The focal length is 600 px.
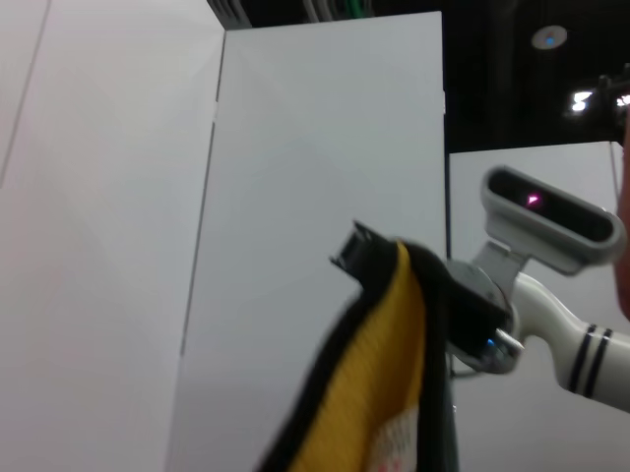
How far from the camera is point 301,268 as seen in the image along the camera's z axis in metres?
0.937

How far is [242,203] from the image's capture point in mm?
997

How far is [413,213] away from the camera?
92.8 centimetres

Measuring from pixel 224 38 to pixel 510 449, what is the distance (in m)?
0.929

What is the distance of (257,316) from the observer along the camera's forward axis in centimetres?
92.4

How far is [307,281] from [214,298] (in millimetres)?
152

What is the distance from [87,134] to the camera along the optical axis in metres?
0.735

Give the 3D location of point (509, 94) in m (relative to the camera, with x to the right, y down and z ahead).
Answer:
(1.089, -0.780, 3.274)

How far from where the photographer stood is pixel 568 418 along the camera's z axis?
1.116 meters

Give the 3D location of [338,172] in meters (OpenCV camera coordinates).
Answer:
(0.049, -0.108, 0.980)

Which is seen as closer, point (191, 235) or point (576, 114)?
point (191, 235)

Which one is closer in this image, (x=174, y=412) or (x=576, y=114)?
(x=174, y=412)

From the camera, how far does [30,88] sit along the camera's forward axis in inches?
25.59

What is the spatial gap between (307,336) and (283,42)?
545mm

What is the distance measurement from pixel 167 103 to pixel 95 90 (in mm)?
169

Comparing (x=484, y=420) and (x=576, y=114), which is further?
(x=576, y=114)

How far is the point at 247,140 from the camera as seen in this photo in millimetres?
1038
